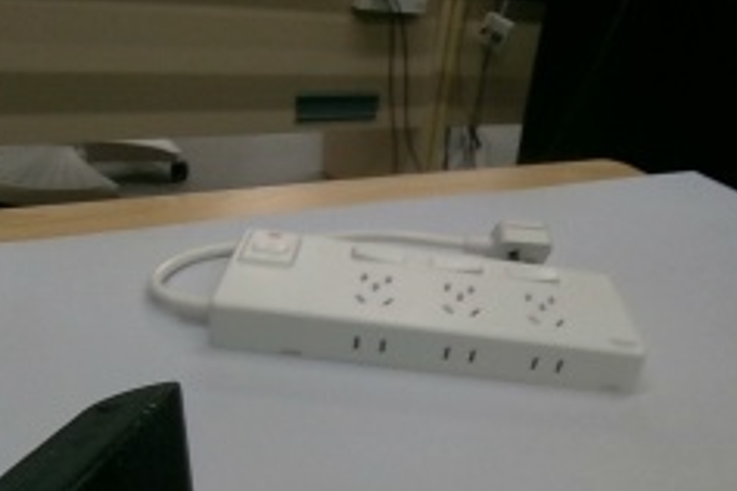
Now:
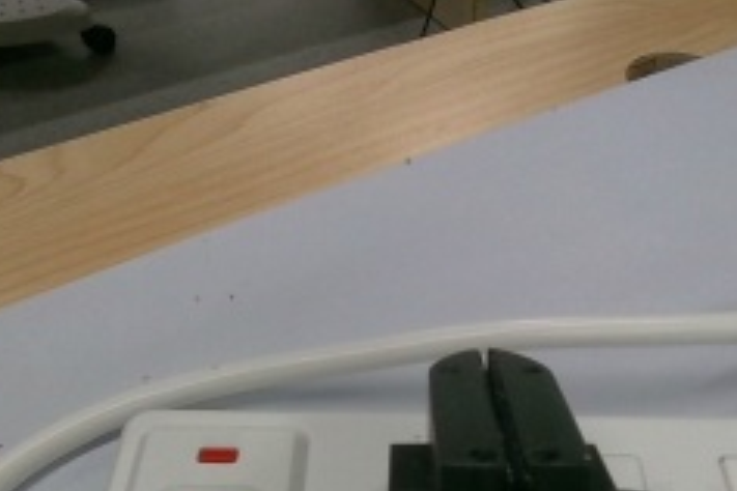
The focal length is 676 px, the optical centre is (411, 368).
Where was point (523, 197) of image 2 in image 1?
[393, 220]
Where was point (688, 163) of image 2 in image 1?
[466, 219]
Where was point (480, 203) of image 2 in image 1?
[375, 219]
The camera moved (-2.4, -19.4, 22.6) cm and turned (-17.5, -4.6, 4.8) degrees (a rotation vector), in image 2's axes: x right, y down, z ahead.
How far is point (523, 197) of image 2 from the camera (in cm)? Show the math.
Match in image 1: (393, 220)
Lens distortion: small
Corrected for the turn = (393, 220) rotated by (17.5, 4.6, -4.8) degrees = (426, -20)
Shift in y = -20 - 197 = -217 px
Pixels from centre = -20 - 368 = -388 px
Depth = (focal length * move down - pixels from centre * move ahead) / shift = (676 * (-19.4) - (-388) * 22.6) / (-217) = (-13114.4 - (-8768.8)) / (-217) = -4345.6 / (-217) = 20.0 cm
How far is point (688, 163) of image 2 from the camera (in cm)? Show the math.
Match in image 1: (466, 219)
Lens distortion: small
Corrected for the turn = (466, 219) rotated by (17.5, 4.6, -4.8) degrees = (508, -31)
Shift in y = -31 - 163 = -194 px
Pixels from centre = -31 - 368 = -399 px
Depth = (focal length * move down - pixels from centre * move ahead) / shift = (676 * (-19.4) - (-399) * 22.6) / (-194) = (-13114.4 - (-9017.4)) / (-194) = -4097 / (-194) = 21.1 cm
